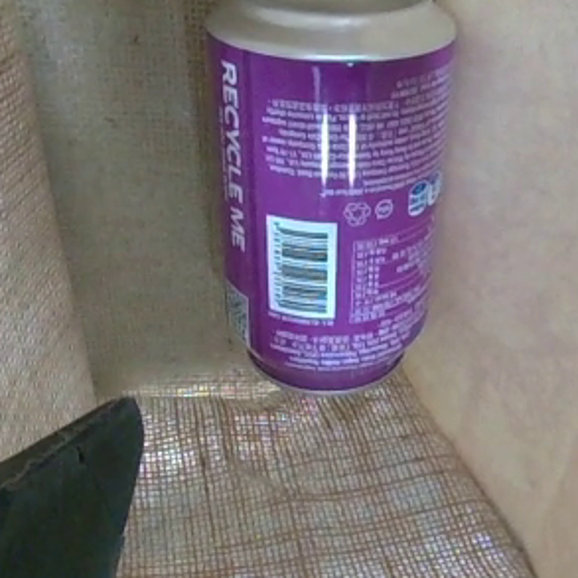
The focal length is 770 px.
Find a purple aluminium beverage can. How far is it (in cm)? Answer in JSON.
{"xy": [330, 58], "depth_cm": 17.5}
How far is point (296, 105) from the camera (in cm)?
18.0
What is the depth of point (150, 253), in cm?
25.7
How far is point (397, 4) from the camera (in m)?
0.188
